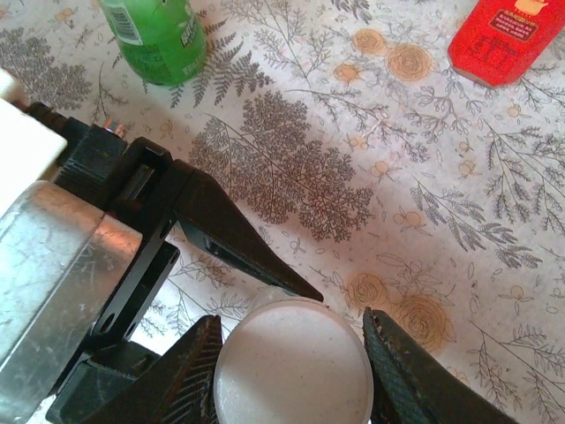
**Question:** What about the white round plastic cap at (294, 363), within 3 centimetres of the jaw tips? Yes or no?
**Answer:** yes

